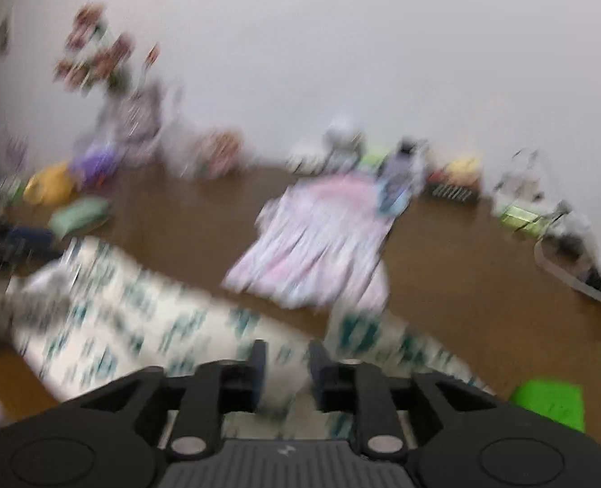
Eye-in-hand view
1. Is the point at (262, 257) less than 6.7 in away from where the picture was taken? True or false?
False.
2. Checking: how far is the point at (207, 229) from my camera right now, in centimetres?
~50.3 cm.
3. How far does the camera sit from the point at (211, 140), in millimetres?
~732 mm.
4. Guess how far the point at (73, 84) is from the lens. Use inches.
~31.2 in.
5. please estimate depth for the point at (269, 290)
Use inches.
~13.4 in.
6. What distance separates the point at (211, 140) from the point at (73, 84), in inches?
~22.9 in.
